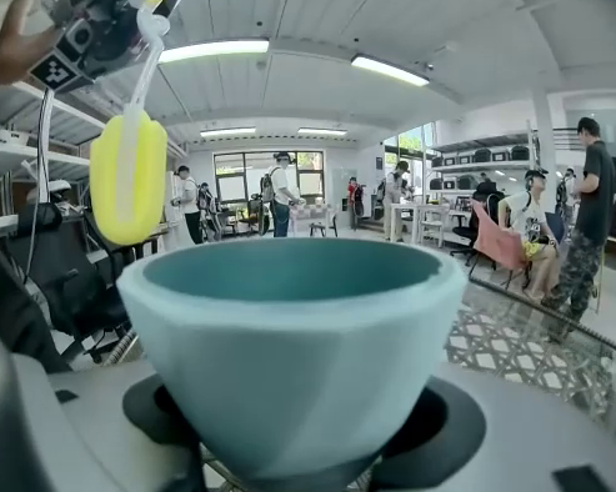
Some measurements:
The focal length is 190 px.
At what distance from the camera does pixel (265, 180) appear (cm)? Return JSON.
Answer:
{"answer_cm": 257.0}
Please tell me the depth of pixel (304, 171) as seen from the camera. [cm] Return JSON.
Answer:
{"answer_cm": 516.1}
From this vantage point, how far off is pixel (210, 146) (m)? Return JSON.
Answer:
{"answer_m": 4.719}
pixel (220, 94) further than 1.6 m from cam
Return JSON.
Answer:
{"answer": true}
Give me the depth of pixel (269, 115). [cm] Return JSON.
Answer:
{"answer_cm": 343.5}
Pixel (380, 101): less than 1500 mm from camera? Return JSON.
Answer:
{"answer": false}
